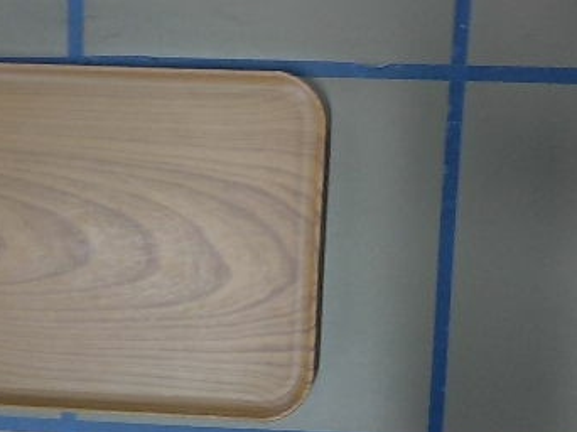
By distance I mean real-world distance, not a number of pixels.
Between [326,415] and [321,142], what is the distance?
0.181m

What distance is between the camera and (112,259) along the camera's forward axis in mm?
516

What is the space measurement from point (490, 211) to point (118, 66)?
10.05 inches

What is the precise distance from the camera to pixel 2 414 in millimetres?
535

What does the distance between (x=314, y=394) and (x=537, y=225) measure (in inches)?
7.14

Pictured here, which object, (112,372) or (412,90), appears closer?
(412,90)

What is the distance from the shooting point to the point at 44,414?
0.534 metres

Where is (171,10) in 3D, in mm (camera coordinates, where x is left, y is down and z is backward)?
(75, -131, -493)

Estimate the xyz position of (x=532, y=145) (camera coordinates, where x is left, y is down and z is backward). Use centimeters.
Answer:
(-15.4, -4.4, -49.2)

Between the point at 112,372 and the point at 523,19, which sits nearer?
the point at 523,19

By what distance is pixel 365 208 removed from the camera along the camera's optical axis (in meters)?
0.503

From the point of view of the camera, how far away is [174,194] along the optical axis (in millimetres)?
508

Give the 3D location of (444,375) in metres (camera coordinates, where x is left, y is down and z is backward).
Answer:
(-0.102, 0.104, -0.516)

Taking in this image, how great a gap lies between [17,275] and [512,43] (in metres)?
0.353

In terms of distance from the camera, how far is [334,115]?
0.496 meters

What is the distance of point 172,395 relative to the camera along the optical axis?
526mm

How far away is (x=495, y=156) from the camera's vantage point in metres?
0.494

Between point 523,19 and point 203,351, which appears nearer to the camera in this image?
point 523,19

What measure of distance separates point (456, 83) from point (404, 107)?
36 millimetres

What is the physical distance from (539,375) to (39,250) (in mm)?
336

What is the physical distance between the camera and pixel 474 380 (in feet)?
1.691
